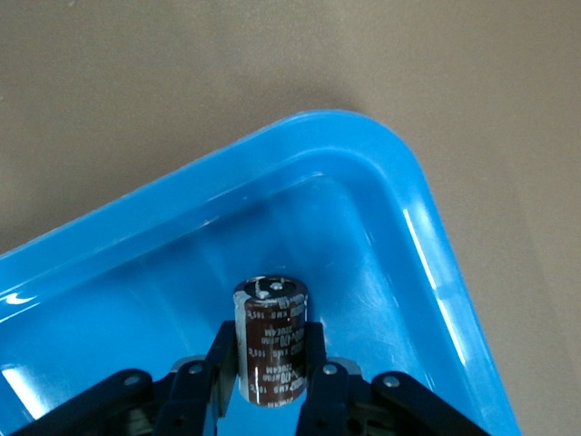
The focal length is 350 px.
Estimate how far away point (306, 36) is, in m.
0.139
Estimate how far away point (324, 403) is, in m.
0.093
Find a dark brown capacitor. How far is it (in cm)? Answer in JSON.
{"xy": [271, 338], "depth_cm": 13.5}
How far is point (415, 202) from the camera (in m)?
0.117
